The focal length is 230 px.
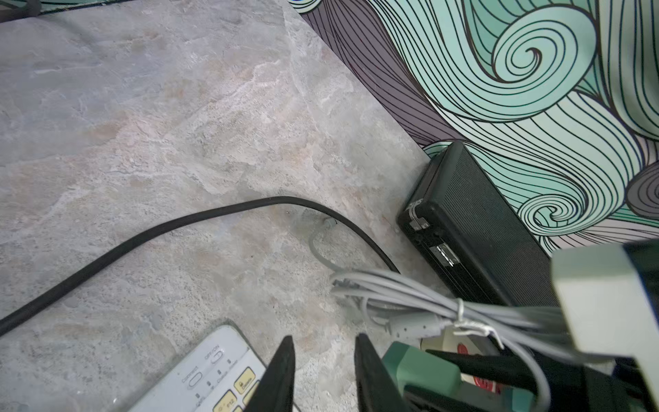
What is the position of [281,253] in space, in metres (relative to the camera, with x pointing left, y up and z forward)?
(0.042, -0.039, 0.223)

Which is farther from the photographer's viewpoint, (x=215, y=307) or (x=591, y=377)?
(x=215, y=307)

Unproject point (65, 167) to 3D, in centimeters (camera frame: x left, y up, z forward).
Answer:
(18.6, 2.9, 16.4)

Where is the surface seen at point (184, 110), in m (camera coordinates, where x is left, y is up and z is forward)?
(0.138, 0.091, 0.226)

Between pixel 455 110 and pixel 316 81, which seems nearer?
pixel 316 81

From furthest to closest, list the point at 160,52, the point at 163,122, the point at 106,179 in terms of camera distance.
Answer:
the point at 160,52
the point at 163,122
the point at 106,179

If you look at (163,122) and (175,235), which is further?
(163,122)

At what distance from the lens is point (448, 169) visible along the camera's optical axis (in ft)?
1.115

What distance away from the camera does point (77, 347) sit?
5.37 inches

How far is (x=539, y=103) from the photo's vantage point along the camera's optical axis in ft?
1.234

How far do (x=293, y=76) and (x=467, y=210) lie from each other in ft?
0.990

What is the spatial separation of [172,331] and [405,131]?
0.441 metres

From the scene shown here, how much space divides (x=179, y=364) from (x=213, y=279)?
0.055 m

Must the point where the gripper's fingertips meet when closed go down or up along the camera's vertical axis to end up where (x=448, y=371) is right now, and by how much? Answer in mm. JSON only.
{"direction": "down", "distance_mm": 41}

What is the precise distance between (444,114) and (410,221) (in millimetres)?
258

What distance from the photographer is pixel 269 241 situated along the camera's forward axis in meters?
0.221

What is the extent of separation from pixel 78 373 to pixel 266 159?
201mm

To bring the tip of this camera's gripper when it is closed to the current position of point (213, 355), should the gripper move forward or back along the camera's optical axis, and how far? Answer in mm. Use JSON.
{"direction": "forward", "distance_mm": 69}

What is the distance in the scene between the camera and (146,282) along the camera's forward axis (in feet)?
0.537

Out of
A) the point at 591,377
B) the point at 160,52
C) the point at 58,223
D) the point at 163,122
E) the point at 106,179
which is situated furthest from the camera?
the point at 160,52

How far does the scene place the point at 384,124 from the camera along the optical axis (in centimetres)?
41.1

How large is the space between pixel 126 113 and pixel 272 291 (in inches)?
7.54

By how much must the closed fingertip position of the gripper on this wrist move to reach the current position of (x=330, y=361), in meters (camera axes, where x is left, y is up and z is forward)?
(-0.005, -0.077, 0.114)

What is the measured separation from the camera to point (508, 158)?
444mm

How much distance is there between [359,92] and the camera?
406mm

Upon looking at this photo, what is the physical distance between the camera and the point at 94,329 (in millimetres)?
143

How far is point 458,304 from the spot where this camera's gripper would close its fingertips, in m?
0.099
